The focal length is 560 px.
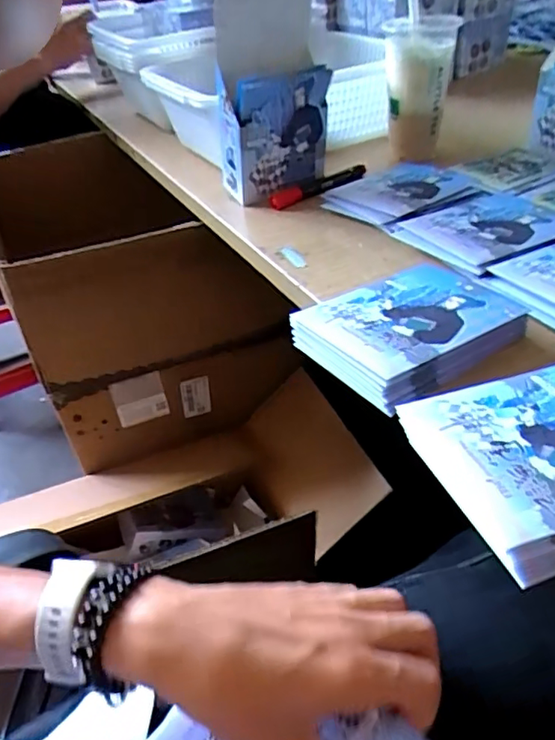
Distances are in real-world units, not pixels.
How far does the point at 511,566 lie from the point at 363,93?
600 mm

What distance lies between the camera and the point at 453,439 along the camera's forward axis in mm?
310

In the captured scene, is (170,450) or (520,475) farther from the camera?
(170,450)

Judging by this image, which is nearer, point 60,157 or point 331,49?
point 331,49

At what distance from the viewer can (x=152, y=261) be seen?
730 mm

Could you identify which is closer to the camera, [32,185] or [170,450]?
[170,450]

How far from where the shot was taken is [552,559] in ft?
0.892

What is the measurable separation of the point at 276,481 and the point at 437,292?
508mm

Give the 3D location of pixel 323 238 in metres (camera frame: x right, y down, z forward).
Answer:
(0.048, -0.138, 0.585)

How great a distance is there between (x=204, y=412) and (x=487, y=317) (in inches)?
23.52

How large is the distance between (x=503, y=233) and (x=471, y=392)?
0.760ft

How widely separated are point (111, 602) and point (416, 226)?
1.392 ft

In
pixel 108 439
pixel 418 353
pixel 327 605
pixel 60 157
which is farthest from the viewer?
pixel 60 157

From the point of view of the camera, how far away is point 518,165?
2.135 feet

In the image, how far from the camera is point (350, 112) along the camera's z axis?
704 mm

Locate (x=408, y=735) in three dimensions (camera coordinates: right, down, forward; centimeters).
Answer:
(6.6, 18.5, 28.2)

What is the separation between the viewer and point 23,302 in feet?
2.361

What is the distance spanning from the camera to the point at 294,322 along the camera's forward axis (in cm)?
43.3

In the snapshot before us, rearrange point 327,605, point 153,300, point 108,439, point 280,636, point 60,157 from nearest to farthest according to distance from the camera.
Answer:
point 280,636, point 327,605, point 153,300, point 108,439, point 60,157

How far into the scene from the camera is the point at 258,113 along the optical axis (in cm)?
56.4

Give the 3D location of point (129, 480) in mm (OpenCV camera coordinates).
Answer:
(-228, 169, 861)

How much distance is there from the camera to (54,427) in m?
1.550

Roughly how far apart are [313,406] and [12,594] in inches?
25.02
